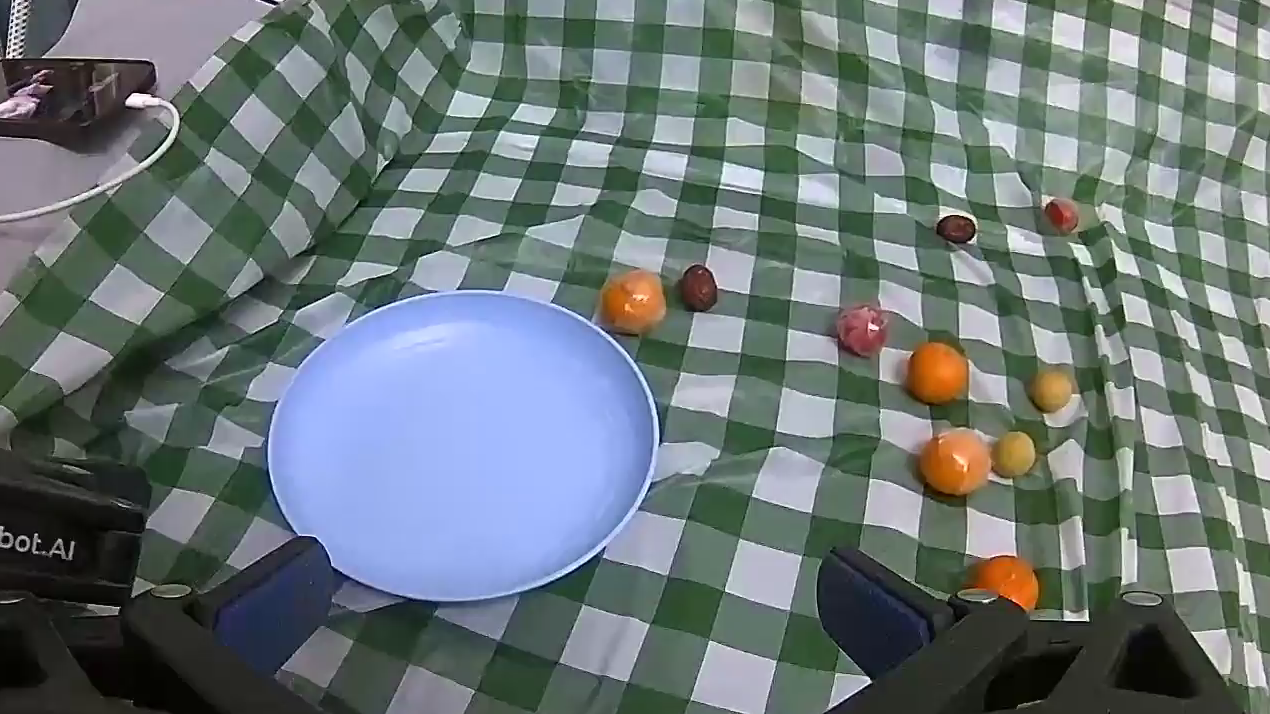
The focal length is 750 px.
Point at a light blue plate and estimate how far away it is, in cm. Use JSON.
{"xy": [462, 444], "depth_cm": 39.2}
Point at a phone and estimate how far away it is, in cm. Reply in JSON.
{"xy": [57, 101], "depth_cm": 34.3}
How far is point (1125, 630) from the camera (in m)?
0.070
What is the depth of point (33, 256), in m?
0.309
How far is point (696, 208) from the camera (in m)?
0.544
